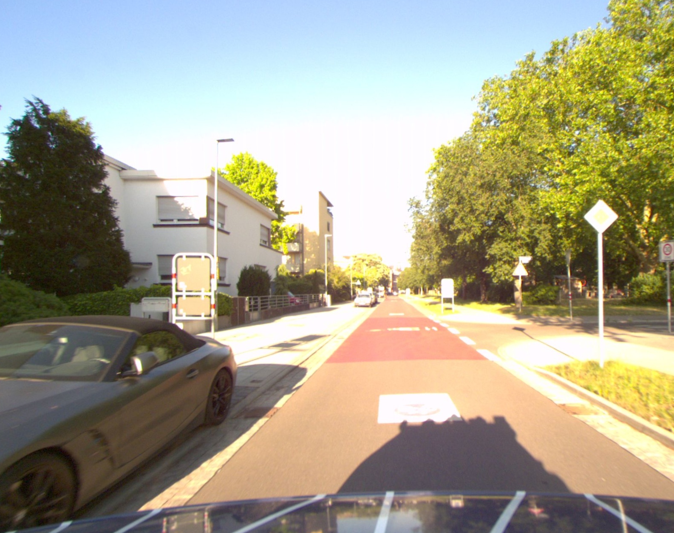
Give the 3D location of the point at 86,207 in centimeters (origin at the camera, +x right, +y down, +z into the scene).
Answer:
(-885, -204, 1572)

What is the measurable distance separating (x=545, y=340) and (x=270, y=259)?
24087mm

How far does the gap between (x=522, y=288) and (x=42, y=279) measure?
28802mm

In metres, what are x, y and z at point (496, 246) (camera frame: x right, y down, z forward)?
(10.12, -1.29, 23.17)

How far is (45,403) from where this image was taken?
3101 millimetres

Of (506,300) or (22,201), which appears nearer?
(22,201)

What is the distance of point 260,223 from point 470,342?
21.7 m

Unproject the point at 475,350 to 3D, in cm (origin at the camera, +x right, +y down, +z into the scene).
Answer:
(354, 210, 920)

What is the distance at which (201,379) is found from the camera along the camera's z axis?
4.42 metres

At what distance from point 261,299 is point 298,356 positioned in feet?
40.6

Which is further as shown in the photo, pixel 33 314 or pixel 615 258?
pixel 615 258

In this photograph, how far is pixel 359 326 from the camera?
739 inches

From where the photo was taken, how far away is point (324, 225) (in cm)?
5696

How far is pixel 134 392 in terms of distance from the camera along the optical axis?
3328 mm

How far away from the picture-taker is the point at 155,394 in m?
3.72

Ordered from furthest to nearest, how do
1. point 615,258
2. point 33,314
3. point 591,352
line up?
point 615,258, point 33,314, point 591,352

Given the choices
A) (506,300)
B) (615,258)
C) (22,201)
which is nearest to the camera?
(22,201)

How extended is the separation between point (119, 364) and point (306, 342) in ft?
28.8

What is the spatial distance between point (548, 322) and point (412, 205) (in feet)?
47.2

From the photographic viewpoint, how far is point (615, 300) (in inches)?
931

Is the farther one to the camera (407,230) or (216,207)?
(407,230)

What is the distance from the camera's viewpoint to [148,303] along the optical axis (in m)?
13.1

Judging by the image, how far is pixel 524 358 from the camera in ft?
26.2
